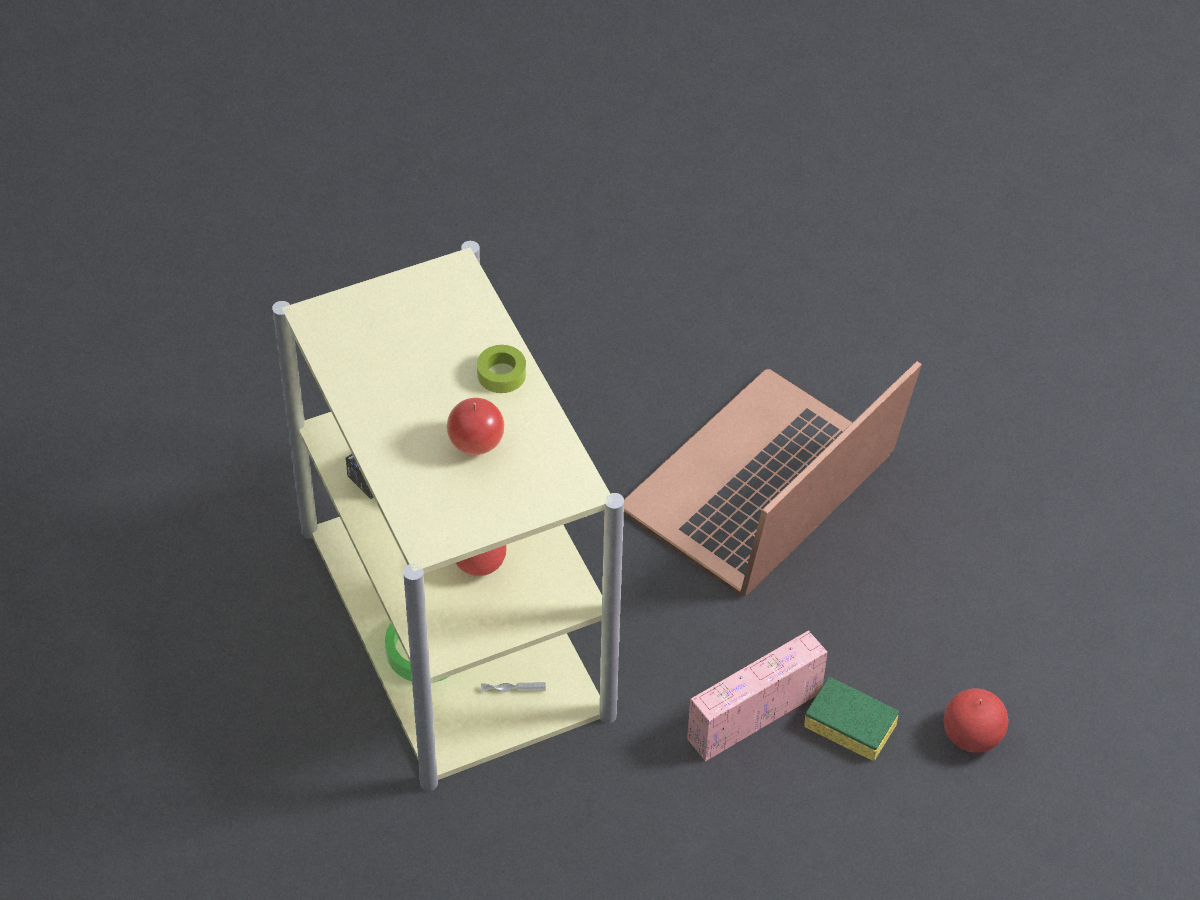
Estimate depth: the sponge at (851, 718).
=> 10.1 feet
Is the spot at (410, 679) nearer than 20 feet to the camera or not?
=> yes
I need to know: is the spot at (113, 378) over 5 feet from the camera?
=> yes
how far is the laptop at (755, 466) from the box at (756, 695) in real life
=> 1.3 feet
